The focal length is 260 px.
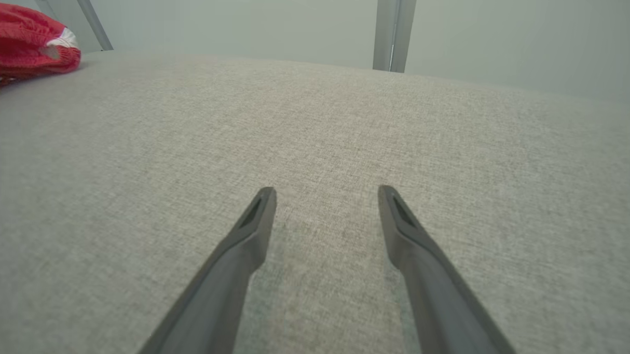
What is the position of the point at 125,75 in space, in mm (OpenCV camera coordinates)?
(-222, -119, 294)

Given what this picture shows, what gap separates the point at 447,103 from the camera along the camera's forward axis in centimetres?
20.1

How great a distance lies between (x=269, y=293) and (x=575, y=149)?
196 mm

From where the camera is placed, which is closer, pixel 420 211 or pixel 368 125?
pixel 420 211

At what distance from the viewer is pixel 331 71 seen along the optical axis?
271 mm

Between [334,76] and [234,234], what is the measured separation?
8.44 inches

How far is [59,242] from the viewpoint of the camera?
12.2 cm

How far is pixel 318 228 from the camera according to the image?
0.384ft

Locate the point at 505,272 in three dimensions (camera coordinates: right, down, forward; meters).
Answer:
(0.074, 0.037, 0.098)

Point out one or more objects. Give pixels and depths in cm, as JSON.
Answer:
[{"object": "metal post", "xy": [395, 29], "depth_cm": 51.7}]

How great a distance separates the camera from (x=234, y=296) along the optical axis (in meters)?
0.07

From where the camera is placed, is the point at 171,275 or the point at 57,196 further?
the point at 57,196

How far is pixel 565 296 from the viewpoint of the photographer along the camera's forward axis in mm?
90

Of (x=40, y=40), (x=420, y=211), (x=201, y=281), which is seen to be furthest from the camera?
(x=40, y=40)

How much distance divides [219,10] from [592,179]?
76.8cm

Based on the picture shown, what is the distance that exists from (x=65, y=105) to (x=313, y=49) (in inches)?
19.35

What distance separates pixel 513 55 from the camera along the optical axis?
0.46 metres

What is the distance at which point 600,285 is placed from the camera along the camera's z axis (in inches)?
3.60
